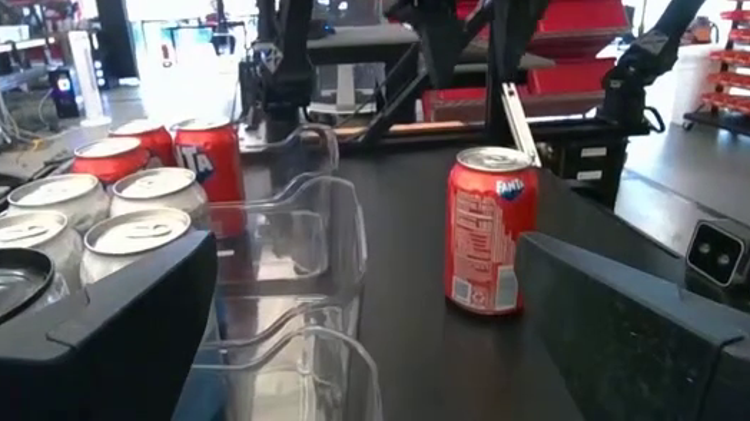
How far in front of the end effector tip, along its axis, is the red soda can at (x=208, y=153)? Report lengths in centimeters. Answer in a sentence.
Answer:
The fingertips would draw even with the red soda can at (x=208, y=153) after a forward move of 34.0 centimeters.
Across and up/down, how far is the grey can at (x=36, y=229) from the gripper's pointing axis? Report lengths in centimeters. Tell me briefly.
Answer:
Move the gripper 17.9 centimeters left and 6.6 centimeters down.
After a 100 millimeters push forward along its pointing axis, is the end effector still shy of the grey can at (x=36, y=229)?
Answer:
yes
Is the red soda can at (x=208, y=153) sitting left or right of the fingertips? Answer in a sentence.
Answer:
The red soda can at (x=208, y=153) lies to the gripper's left.
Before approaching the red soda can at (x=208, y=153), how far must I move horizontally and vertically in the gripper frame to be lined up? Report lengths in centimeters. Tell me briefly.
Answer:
Move 13.7 centimeters left and 8.9 centimeters down.
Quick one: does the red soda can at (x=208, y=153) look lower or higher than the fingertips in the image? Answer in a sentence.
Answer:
In the image, the red soda can at (x=208, y=153) appears higher than the fingertips.
